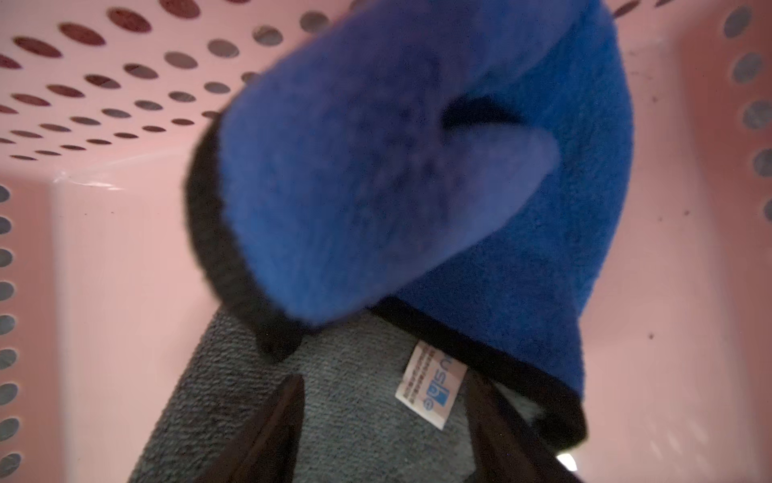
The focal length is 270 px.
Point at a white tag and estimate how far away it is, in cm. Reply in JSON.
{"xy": [427, 391], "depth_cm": 10.8}
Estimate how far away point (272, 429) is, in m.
0.07
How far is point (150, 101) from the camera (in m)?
0.10
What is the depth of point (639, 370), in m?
0.11
